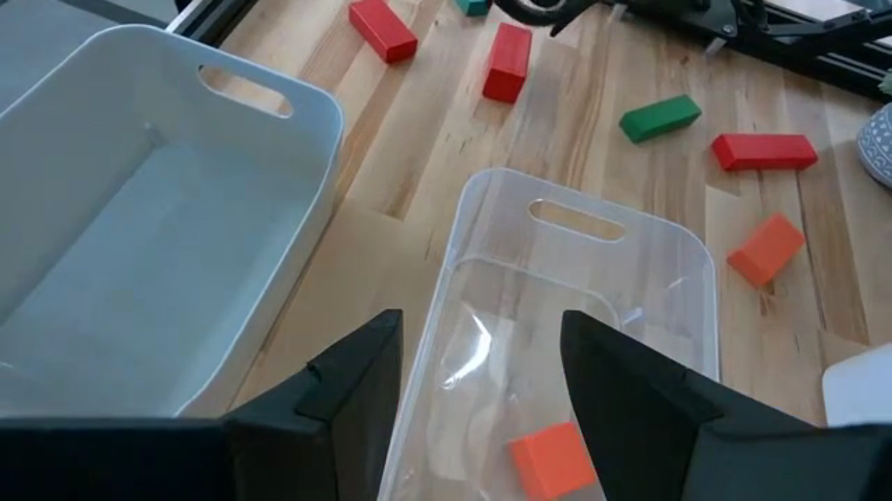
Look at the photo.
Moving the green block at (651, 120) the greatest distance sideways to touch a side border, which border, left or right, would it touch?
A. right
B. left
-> B
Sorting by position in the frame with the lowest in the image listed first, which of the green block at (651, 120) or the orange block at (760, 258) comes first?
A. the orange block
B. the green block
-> A
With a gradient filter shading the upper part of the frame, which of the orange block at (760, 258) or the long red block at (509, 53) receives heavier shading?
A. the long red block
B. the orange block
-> A
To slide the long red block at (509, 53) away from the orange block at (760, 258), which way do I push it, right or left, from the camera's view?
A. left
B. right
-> A
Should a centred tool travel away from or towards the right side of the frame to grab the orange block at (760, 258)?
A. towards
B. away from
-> A
